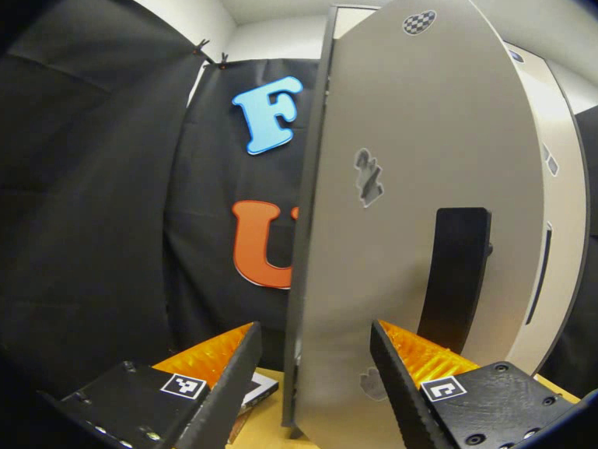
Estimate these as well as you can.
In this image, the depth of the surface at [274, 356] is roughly 746 mm.
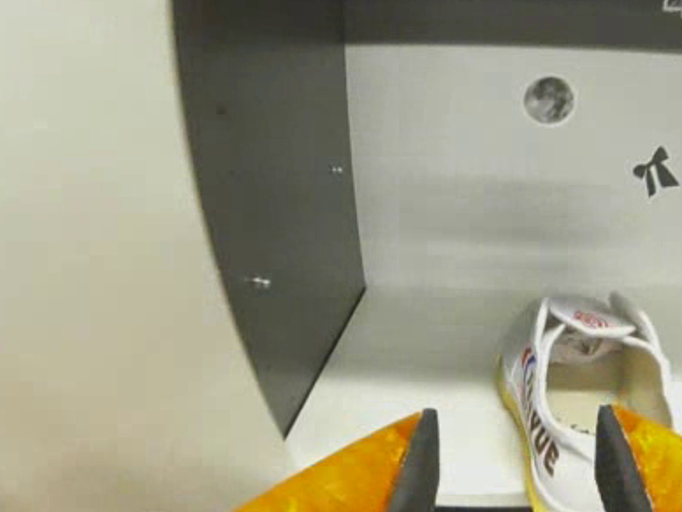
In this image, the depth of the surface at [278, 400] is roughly 297 mm.
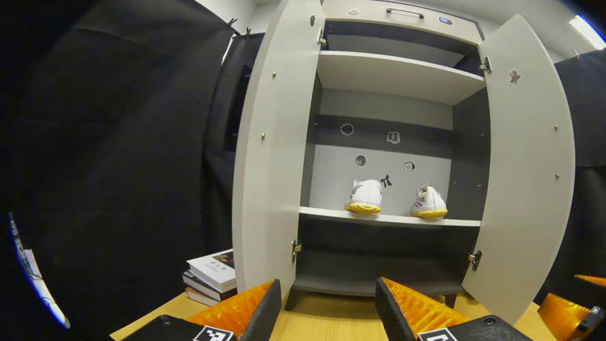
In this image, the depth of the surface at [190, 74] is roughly 803 mm.
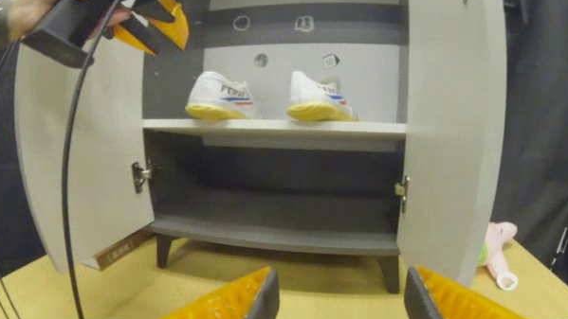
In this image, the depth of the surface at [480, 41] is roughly 153 mm.
